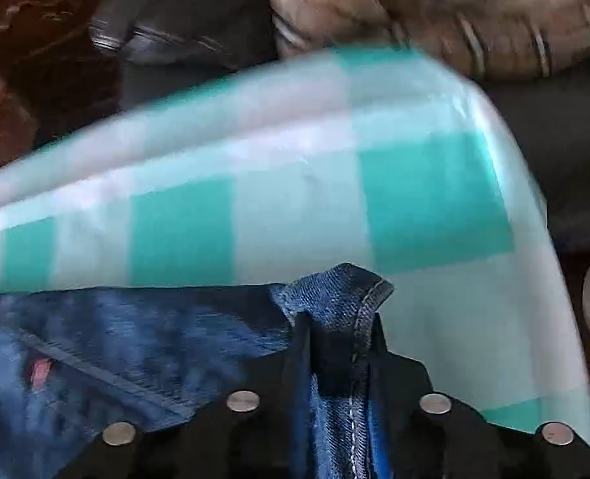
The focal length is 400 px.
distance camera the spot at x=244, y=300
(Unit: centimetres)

Around 14.5 centimetres

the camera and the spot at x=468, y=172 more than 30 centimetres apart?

No

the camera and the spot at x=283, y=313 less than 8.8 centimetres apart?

No

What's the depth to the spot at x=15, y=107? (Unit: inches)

Around 30.6 inches

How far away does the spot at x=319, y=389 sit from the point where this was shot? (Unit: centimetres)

Around 11.1 centimetres

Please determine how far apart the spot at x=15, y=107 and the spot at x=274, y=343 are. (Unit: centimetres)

Around 101.1 centimetres

